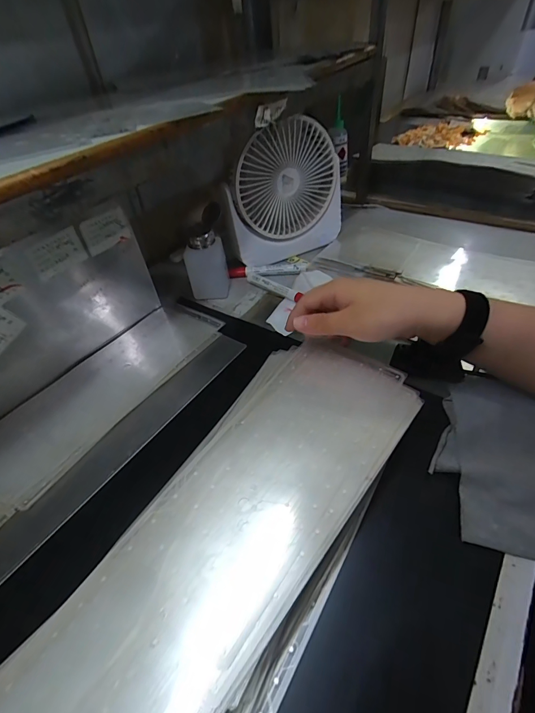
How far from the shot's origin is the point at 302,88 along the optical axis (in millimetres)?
355

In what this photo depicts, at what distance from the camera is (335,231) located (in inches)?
24.41

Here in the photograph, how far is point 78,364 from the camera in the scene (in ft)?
1.49

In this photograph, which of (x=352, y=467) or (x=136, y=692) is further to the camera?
(x=352, y=467)

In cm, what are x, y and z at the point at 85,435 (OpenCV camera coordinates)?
(-19.4, 8.5, 36.9)

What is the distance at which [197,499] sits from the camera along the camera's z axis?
0.892 feet

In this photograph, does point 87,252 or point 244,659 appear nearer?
point 244,659

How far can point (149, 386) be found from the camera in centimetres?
41.2

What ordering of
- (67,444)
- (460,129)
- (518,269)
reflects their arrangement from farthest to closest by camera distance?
1. (460,129)
2. (518,269)
3. (67,444)

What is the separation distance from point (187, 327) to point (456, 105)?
1621mm

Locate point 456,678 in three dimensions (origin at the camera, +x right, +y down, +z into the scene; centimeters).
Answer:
(11.8, 20.1, 21.5)

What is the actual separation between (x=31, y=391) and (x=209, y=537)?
30.8cm

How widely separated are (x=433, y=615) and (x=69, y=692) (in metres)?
0.23

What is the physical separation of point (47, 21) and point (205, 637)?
0.66 meters

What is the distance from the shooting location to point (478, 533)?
0.27 meters

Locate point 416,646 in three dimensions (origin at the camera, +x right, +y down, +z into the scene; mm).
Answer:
(98, 191, 229)

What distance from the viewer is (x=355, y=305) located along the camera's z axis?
0.33m

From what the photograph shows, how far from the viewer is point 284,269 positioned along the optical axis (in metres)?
0.56

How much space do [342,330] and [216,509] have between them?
19.7 cm

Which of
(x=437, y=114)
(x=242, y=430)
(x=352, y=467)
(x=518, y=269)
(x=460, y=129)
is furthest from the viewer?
(x=437, y=114)

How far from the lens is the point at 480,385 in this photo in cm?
37.0

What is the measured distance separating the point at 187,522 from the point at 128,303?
32.5 cm

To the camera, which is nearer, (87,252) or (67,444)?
(67,444)
